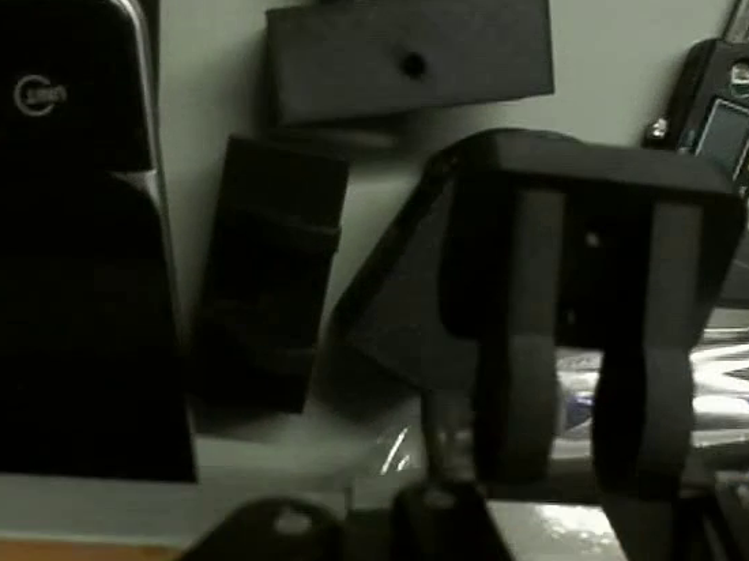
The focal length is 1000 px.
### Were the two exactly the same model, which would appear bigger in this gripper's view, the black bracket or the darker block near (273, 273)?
the black bracket

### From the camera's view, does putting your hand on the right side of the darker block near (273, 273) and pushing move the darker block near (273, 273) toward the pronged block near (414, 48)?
no

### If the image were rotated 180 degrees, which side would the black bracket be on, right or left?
left

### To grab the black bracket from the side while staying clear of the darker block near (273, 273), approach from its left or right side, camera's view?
right

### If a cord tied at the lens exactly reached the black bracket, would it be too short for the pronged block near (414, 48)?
yes

